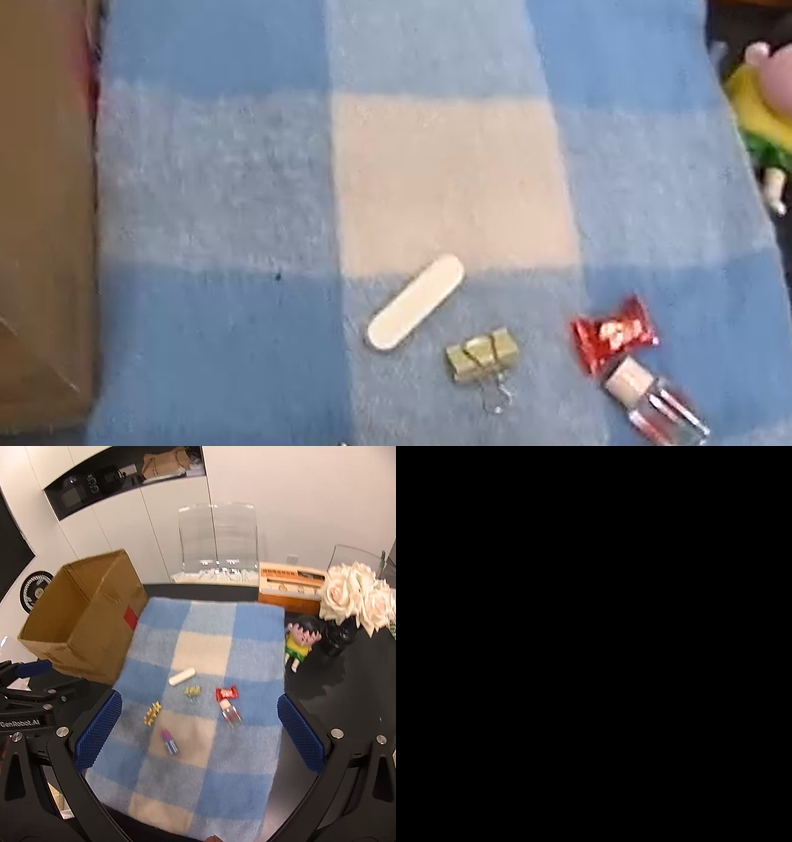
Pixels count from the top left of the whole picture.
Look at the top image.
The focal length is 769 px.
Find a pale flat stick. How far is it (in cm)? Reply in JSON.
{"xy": [416, 299], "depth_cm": 37.7}
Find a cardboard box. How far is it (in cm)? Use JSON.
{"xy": [12, 216], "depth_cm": 22.4}
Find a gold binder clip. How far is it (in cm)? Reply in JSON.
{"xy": [484, 360], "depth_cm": 36.7}
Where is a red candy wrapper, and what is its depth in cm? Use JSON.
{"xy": [616, 335], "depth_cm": 37.5}
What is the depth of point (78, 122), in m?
0.34
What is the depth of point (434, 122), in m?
0.42
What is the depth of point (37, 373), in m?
0.26
